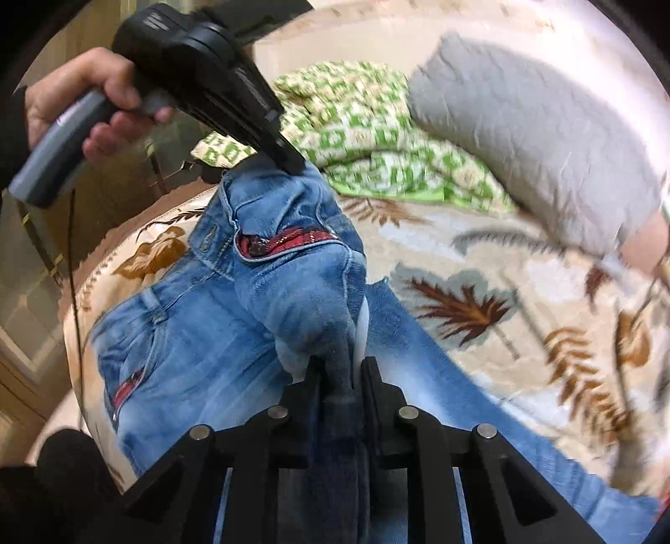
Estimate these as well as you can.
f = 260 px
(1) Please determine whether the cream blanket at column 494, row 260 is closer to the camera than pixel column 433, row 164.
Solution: yep
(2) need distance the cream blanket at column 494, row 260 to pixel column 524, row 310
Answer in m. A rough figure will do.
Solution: 0.08
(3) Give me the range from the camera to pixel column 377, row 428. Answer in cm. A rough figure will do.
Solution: 7
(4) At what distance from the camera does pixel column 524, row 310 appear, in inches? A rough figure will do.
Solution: 9
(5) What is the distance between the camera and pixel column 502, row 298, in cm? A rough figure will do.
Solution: 24
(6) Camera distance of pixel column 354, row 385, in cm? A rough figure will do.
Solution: 12
